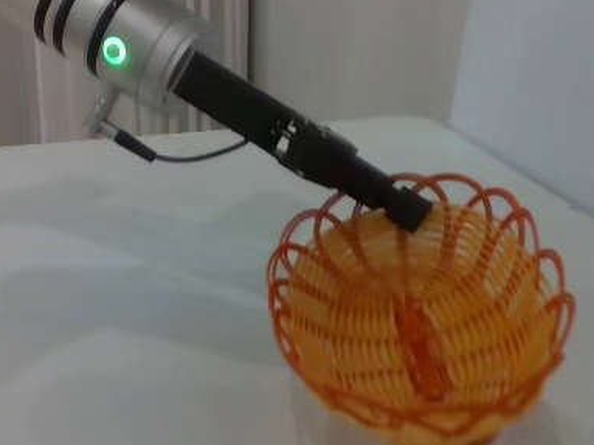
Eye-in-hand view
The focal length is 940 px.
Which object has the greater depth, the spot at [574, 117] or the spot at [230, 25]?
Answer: The spot at [230, 25].
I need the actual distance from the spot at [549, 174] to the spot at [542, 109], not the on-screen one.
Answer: 5.3 cm.
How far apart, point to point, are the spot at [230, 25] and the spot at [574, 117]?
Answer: 113.4 cm.
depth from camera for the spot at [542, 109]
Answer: 77.8 cm.
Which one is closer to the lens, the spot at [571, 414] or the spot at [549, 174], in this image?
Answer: The spot at [571, 414].
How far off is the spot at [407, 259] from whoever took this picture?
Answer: 50.5 cm.
